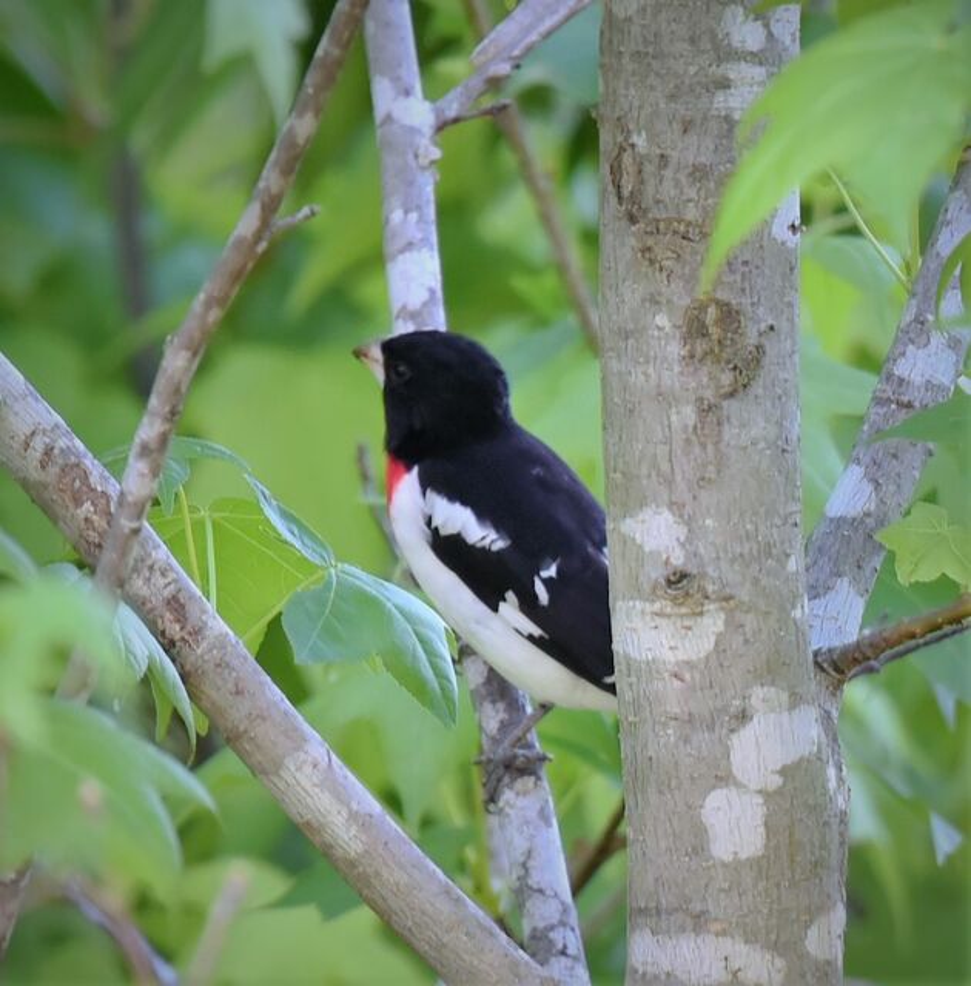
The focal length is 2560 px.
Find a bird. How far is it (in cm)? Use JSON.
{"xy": [493, 521], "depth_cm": 91.7}
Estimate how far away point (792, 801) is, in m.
0.634
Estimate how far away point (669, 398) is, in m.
0.625
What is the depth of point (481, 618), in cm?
89.8
